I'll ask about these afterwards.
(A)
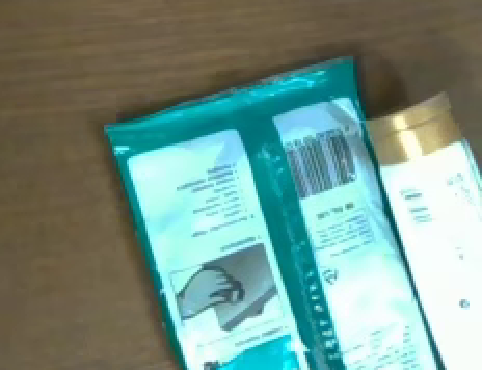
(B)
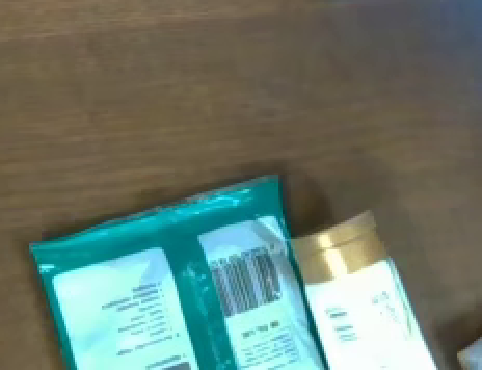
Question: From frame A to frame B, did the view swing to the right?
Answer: yes

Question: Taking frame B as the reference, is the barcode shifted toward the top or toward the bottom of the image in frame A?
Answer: toward the top

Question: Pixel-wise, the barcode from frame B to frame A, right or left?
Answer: right

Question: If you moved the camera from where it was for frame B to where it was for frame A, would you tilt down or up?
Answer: down

